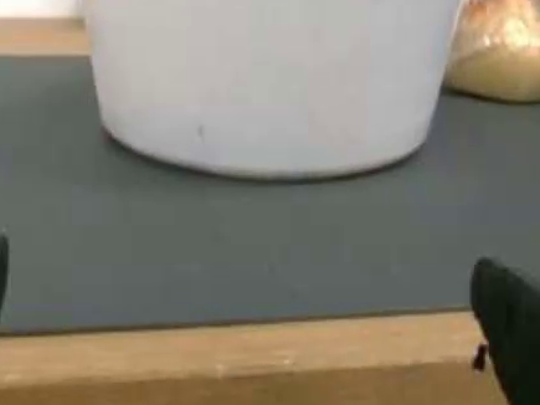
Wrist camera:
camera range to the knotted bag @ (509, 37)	0.455 metres.
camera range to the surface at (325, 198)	0.294 metres.
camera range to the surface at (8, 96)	0.411 metres.
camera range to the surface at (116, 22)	0.282 metres.
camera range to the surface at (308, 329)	0.202 metres.
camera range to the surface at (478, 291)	0.130 metres.
